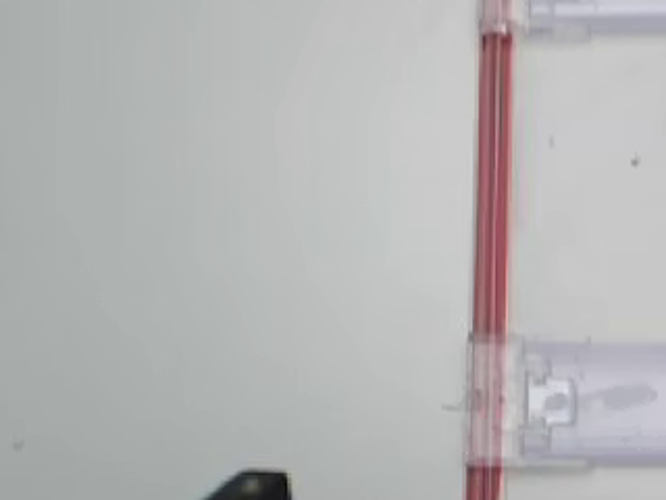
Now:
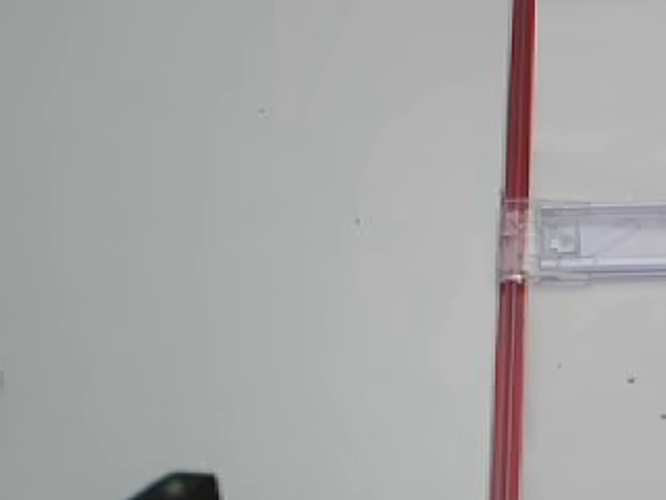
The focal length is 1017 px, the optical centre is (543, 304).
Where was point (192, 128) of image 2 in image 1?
out of view
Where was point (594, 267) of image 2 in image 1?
[595, 16]
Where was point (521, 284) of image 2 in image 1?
[507, 37]
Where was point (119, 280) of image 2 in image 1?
[21, 26]
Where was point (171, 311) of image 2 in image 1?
[88, 68]
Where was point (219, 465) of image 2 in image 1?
[162, 260]
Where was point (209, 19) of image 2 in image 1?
out of view
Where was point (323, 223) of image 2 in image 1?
out of view
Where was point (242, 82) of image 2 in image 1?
out of view
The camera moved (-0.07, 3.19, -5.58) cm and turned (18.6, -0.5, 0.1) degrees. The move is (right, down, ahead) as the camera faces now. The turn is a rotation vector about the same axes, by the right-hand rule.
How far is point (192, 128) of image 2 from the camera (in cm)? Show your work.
In image 1: out of view, so can't triangulate
Depth by eye ≈ 45.5 cm
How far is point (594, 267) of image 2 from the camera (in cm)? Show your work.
In image 1: (595, 16)
Lens distortion: small
With the camera's turn undone = (595, 16) rotated by (-18.6, 0.5, -0.1) degrees = (602, 353)
Disparity in y = 353 − 267 = 86 px
Pixels from centre = 353 − 304 = 49 px
Depth = (focal length × move down − pixels from centre × move ahead) ÷ disparity = (1017 × 3.19 − 49 × (-5.58)) ÷ 86 = (3244.23 − (-273.42)) ÷ 86 = 3517.65 ÷ 86 = 40.9 cm
